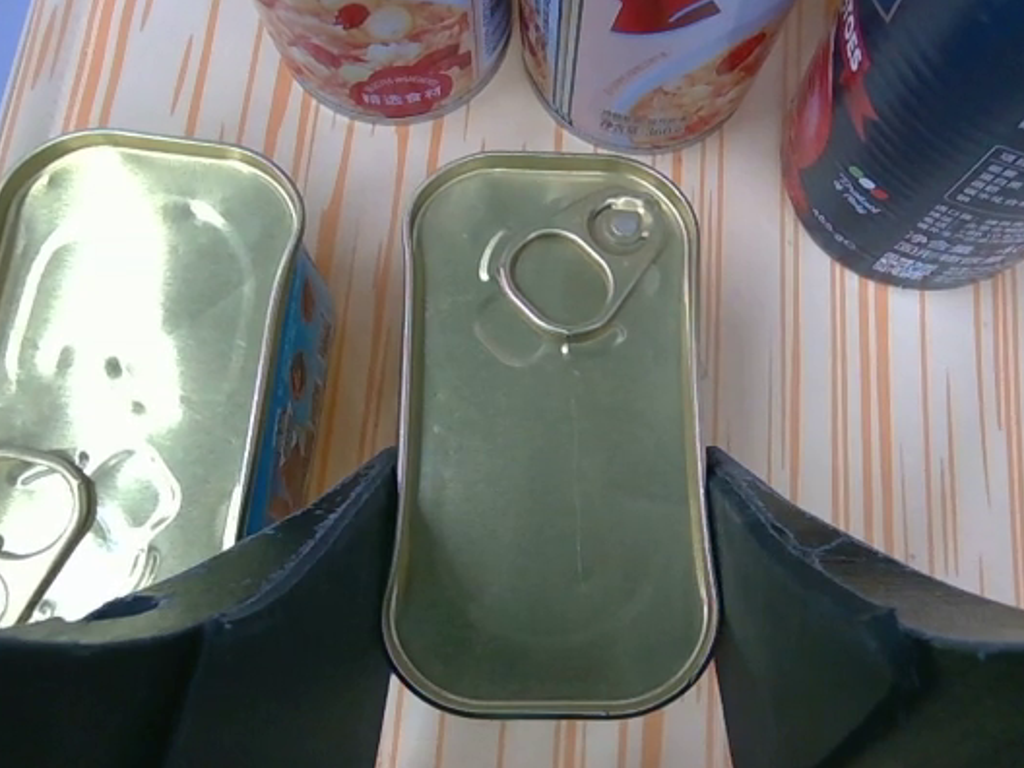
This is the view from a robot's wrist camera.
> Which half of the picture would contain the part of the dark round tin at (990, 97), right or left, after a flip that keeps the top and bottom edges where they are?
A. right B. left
B
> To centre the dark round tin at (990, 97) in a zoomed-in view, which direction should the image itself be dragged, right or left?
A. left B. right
A
